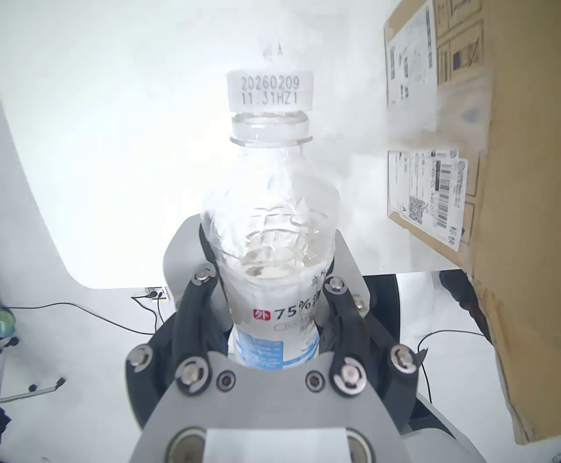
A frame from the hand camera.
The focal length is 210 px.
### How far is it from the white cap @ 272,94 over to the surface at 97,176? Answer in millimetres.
About 346 millimetres

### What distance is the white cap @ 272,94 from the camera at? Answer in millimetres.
About 69 millimetres

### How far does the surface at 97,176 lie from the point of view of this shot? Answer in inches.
About 11.7 inches

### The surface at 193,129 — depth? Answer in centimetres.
About 27.1 centimetres

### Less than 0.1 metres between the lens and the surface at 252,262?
Yes

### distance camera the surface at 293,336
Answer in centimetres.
About 10.7 centimetres

